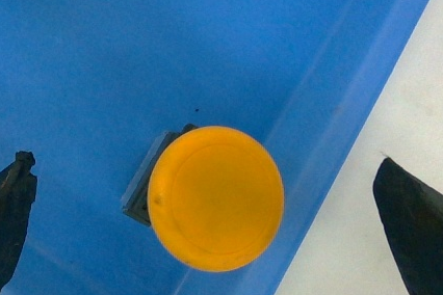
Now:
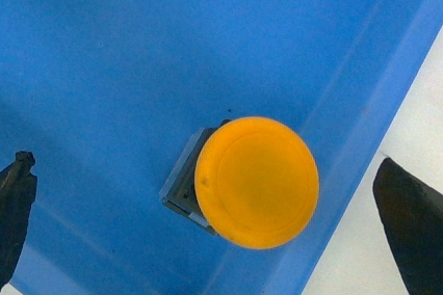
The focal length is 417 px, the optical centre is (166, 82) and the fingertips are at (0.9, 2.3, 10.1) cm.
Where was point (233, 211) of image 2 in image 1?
[189, 233]
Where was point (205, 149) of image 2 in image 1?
[160, 163]
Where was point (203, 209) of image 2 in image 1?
[156, 230]
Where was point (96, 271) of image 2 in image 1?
[50, 285]
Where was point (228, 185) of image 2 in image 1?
[183, 204]
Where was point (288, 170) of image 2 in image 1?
[250, 187]
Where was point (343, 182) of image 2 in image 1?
[315, 184]
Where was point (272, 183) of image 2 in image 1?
[233, 200]
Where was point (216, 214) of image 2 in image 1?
[171, 236]
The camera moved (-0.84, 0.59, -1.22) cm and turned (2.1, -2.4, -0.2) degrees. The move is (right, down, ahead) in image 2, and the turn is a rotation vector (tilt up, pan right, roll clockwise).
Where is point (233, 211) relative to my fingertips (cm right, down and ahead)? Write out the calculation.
Match in image 1: (189, 233)
Lens distortion: small
Without the rotation = (189, 233) rotated by (-2.1, 2.4, 0.2) degrees = (206, 251)
Shift in y = 251 - 211 = 40 px
Pixels from centre = 251 - 82 = 169 px
Depth = (focal length * move down - pixels from centre * move ahead) / shift = (417 * 0.59 - 169 * (-1.22)) / 40 = (246.03 - (-206.18)) / 40 = 452.21 / 40 = 11.3 cm
Right of the camera = (x - centre x) * depth / focal length = (233 - 166) * 11.3 / 417 = 1.8 cm
Down from the camera = (y - centre y) * depth / focal length = (211 - 82) * 11.3 / 417 = 3.5 cm
Offset = (right, down, depth) - fingertips = (1.8, 3.5, 11.3) - (0.9, 2.3, 10.1) = (0.9, 1.2, 1.2) cm
Between the fingers? maybe
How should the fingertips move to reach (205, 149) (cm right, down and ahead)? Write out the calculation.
Match in image 1: (160, 163)
Lens distortion: small
Without the rotation = (160, 163) rotated by (-2.1, 2.4, 0.2) degrees = (177, 179)
Shift in y = 179 - 149 = 30 px
Pixels from centre = 179 - 82 = 97 px
Depth = (focal length * move down - pixels from centre * move ahead) / shift = (417 * 0.59 - 97 * (-1.22)) / 30 = (246.03 - (-118.34)) / 30 = 364.37 / 30 = 12.1 cm
Right of the camera = (x - centre x) * depth / focal length = (205 - 166) * 12.1 / 417 = 1.1 cm
Down from the camera = (y - centre y) * depth / focal length = (149 - 82) * 12.1 / 417 = 1.9 cm
Offset = (right, down, depth) - fingertips = (1.1, 1.9, 12.1) - (0.9, 2.3, 10.1) = (0.2, -0.4, 2.0) cm
Between the fingers? no
